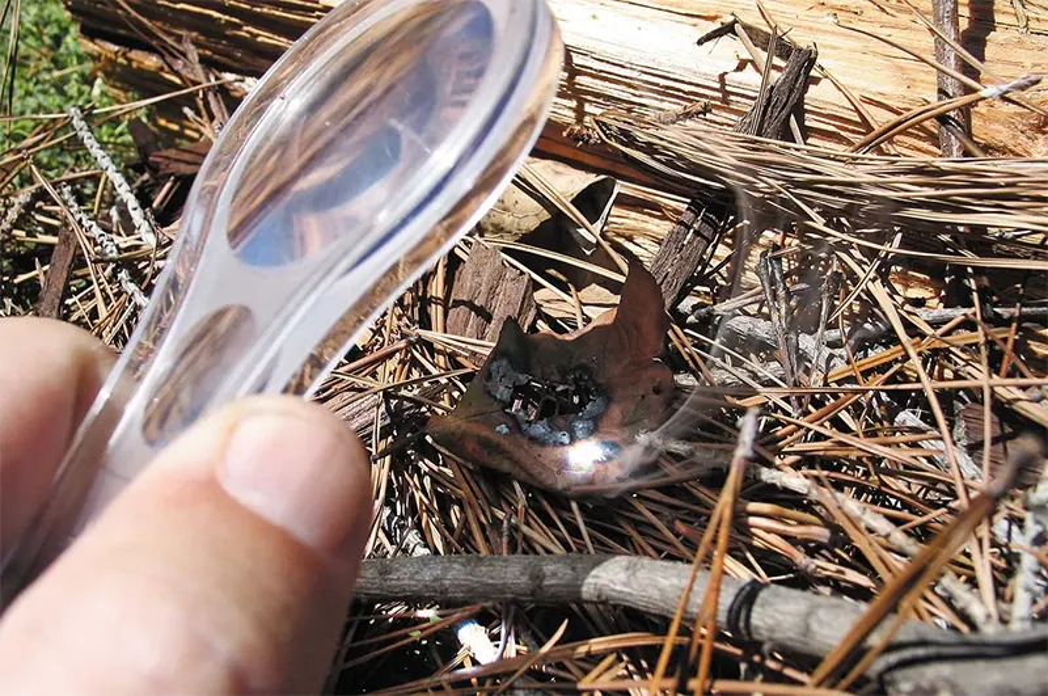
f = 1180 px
Would you say the burn hole in leaf is behind the small stick seen at <113, 176>, depth-wise, from the camera's view?
No
Would you say the dead leaf fragment seen at <567, 395> or the wood chip seen at <58, 274> is farther from the camera?
The wood chip
The spot at <484, 1> is how far from the camera?
About 25.3 cm
What is the distance between the camera and the spot at <301, 427>?
About 21.6 cm
